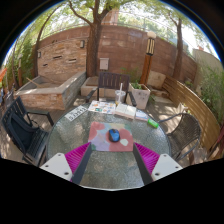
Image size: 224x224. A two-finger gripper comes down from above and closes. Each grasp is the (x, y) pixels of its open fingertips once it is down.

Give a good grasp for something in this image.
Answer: [[107, 137], [120, 134]]

